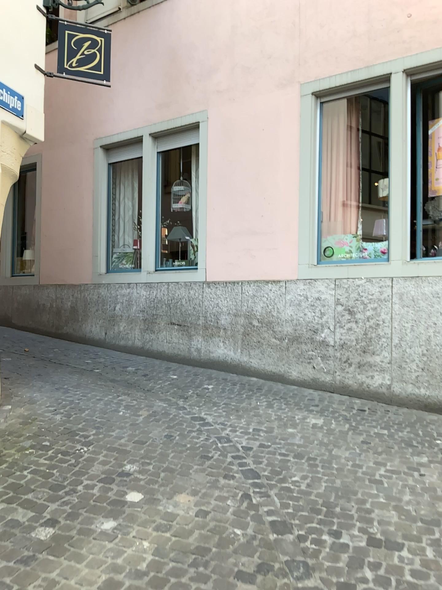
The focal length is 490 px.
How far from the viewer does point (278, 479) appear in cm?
314

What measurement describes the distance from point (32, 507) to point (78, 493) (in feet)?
0.85

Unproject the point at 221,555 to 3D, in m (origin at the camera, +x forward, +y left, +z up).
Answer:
(2.31, 0.00, -1.22)

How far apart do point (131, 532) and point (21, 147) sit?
3.38 metres

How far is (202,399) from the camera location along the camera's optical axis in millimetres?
4879

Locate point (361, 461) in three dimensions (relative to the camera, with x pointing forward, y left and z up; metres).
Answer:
(3.45, -0.97, -1.17)

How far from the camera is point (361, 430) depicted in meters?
4.10

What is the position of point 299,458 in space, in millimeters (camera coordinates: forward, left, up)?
(3482, -546, -1165)

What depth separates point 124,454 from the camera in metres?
3.42

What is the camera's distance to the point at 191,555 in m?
2.29

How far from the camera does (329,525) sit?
2588mm

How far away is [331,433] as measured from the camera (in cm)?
403

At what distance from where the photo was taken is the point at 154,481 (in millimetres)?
3018

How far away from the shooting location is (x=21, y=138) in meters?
4.34

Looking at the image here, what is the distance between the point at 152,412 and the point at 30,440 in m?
1.08
